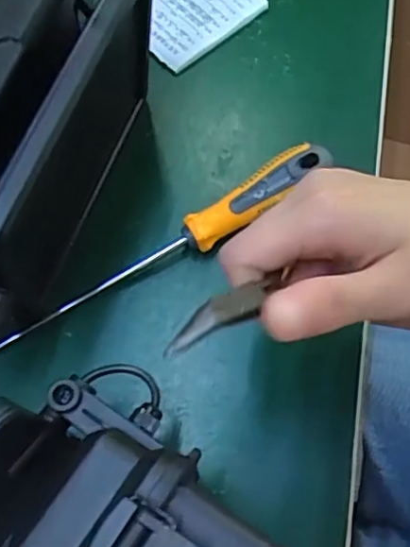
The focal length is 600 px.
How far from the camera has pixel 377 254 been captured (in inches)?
8.78

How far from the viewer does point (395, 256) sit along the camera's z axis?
0.22m

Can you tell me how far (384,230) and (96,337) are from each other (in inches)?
7.11

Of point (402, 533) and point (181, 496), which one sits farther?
point (402, 533)

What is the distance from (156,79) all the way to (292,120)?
0.09 meters

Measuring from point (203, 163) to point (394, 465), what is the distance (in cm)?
26.1

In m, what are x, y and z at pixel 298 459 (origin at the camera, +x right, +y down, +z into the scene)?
(0.049, 0.098, 0.311)

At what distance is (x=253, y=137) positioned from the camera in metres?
0.39

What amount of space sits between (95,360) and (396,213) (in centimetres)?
18.7

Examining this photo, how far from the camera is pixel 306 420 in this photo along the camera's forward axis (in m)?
0.32

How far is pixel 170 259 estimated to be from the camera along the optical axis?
0.35 metres

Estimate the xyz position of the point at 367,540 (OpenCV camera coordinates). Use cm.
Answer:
(12.4, 20.3, 44.5)

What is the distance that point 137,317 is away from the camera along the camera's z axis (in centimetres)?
34.2

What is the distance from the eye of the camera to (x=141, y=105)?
15.30 inches

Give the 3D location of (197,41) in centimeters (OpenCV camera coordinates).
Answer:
(-0.4, -15.7, 40.8)

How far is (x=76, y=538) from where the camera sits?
21.0cm

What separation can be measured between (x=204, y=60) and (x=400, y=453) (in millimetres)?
315

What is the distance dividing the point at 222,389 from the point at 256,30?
0.819 feet

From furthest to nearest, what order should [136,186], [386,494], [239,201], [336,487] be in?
[386,494] > [136,186] > [239,201] > [336,487]

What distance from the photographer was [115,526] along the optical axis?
197mm

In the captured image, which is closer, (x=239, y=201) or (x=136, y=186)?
(x=239, y=201)

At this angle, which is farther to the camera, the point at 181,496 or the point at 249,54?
the point at 249,54

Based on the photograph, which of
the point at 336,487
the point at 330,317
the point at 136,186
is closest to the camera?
the point at 330,317
